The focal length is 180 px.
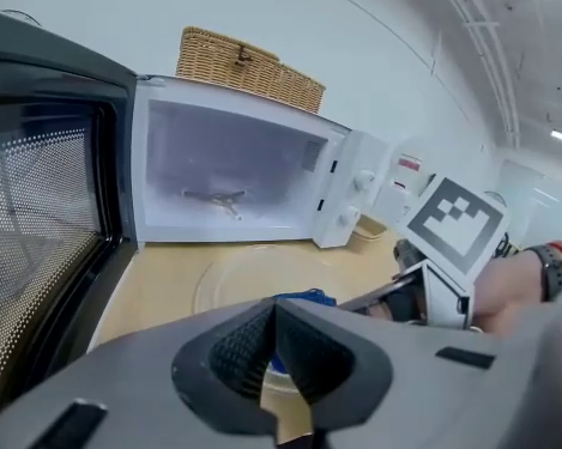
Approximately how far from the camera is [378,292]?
0.405ft

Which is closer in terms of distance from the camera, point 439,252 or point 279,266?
point 439,252

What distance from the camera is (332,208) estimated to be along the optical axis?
35.1 cm

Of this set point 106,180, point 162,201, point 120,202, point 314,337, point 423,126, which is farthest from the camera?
point 423,126

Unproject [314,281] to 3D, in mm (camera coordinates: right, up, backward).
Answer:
(58, -99, -305)

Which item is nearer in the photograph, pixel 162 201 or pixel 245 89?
pixel 245 89

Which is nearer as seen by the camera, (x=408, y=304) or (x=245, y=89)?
(x=408, y=304)

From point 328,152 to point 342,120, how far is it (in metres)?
1.11

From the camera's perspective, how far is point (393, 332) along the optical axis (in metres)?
0.07

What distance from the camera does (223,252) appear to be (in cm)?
30.8

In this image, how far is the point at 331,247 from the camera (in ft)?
1.39

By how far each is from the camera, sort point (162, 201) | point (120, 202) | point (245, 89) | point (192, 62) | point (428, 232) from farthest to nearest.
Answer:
1. point (162, 201)
2. point (245, 89)
3. point (192, 62)
4. point (120, 202)
5. point (428, 232)

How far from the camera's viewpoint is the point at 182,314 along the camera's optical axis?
0.19 m

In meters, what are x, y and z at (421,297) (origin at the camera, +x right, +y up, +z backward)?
(0.095, -0.051, -0.104)

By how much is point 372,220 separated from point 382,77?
4.514ft

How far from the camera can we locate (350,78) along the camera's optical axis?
101.9cm

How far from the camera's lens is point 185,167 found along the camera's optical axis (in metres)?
0.45

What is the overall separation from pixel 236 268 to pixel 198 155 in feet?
1.17

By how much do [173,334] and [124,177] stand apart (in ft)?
0.65

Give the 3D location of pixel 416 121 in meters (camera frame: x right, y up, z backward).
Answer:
(1.333, 0.973, -1.377)

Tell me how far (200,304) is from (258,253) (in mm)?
145

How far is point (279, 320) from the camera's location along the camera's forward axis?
10.0 centimetres

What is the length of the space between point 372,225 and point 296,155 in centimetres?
33.9
